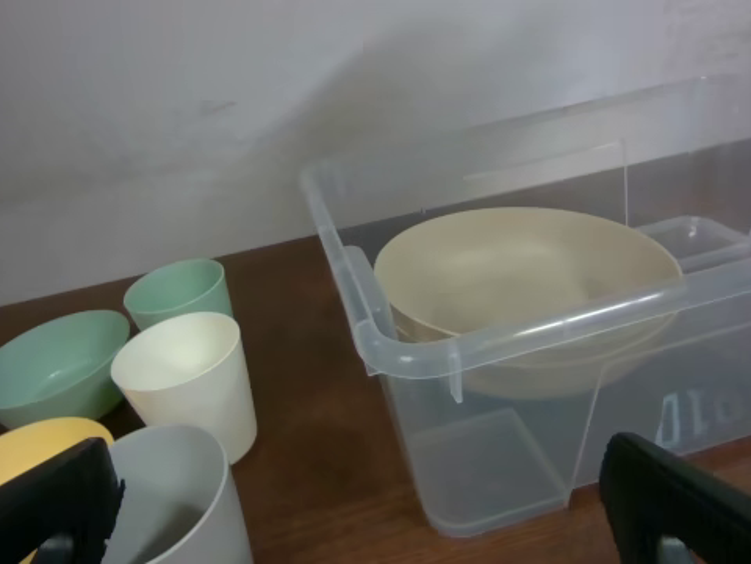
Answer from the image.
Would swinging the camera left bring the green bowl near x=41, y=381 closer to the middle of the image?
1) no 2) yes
2
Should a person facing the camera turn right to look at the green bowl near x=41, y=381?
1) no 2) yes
2
